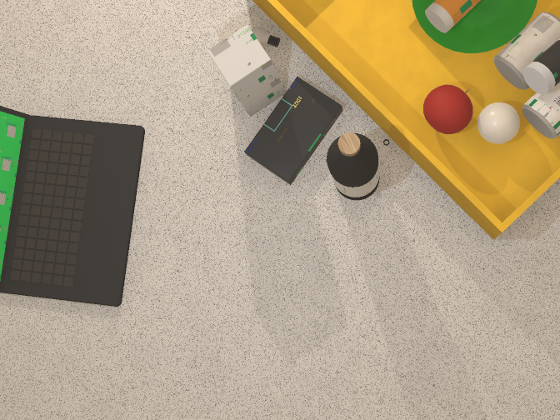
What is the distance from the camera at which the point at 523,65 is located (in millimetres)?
1449

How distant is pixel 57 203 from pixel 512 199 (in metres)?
0.765

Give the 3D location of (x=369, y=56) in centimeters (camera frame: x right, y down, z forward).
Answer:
(15.2, -26.0, 155.5)

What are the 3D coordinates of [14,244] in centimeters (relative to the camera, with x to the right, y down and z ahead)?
(-45.5, 5.9, 157.8)

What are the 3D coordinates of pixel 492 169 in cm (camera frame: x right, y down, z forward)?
(35.0, -6.6, 150.8)

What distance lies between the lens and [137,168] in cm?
157.0

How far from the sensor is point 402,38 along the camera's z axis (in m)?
1.552

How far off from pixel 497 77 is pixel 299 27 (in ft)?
1.133

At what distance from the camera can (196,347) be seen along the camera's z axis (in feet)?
5.027

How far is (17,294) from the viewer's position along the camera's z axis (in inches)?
61.76

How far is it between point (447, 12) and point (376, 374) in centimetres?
59.1

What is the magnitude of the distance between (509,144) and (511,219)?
0.593 feet

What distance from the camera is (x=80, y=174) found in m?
1.578

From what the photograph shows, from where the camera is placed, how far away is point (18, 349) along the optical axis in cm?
156.7

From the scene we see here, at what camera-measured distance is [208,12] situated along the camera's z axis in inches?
63.01

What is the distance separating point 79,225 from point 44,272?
0.099 meters

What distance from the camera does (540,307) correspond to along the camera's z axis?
4.840 ft

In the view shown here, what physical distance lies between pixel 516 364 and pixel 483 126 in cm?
38.5
